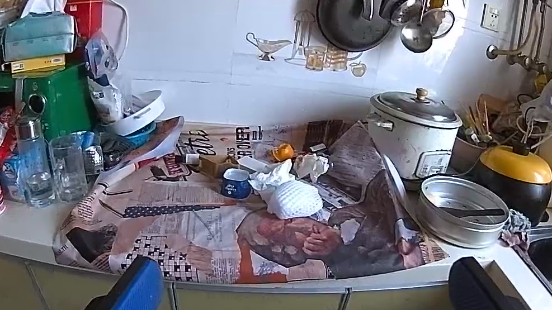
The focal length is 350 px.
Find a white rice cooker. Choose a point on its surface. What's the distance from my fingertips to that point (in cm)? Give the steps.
Where the fingertips would meet: pixel (305, 253), depth ≈ 13.1 cm
White rice cooker: pixel (411, 133), depth ≈ 78.5 cm
Forward = object depth − fingertip depth = 78.5 − 13.1 = 65.4 cm
Right of the fingertips ≈ 24.8 cm
Down from the fingertips ≈ -10.6 cm
Distance = √(forward² + right² + down²) = √(65.4² + 24.8² + (-10.6)²) = 70.7 cm
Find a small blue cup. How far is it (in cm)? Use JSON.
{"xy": [233, 184], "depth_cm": 72.1}
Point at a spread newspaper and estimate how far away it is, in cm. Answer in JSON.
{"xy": [215, 222], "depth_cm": 64.3}
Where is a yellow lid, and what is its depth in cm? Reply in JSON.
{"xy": [518, 171], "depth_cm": 75.9}
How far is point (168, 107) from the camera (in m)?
0.965
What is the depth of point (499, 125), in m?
1.062
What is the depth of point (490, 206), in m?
0.757
